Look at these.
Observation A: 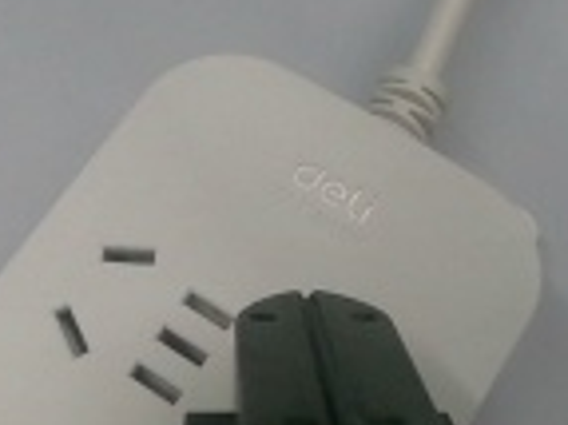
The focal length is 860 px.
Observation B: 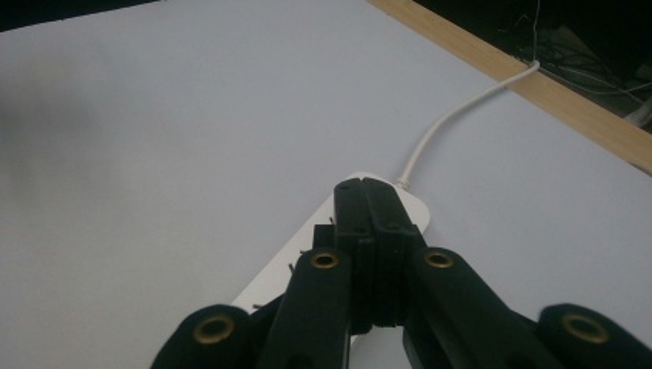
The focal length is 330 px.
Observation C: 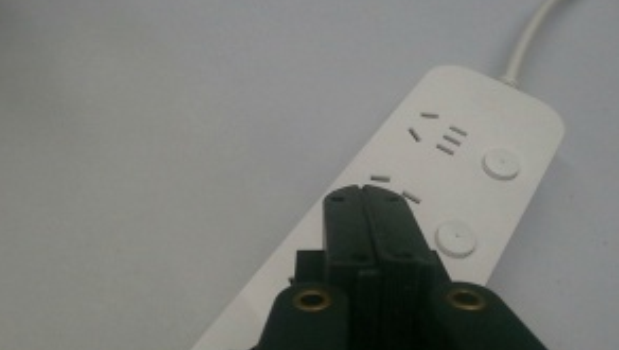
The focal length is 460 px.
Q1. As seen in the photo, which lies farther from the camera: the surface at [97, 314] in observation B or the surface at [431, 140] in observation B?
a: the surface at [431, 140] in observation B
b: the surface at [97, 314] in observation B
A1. a: the surface at [431, 140] in observation B

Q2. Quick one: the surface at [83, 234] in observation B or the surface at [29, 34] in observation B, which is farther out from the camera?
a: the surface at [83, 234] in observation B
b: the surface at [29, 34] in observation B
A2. b: the surface at [29, 34] in observation B

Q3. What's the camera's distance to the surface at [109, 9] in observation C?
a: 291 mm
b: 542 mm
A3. a: 291 mm

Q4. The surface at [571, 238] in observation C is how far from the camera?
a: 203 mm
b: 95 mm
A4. a: 203 mm

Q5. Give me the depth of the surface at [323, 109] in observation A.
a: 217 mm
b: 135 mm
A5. b: 135 mm

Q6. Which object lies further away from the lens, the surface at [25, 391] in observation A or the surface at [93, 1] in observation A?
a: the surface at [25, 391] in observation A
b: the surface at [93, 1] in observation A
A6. b: the surface at [93, 1] in observation A

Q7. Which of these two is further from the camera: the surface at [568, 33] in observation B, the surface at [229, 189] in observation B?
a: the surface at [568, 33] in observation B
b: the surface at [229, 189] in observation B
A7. a: the surface at [568, 33] in observation B

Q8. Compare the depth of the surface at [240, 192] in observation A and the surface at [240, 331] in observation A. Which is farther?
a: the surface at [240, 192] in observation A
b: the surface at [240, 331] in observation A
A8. a: the surface at [240, 192] in observation A

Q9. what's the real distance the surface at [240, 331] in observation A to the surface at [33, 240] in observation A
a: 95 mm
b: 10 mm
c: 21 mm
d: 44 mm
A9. d: 44 mm

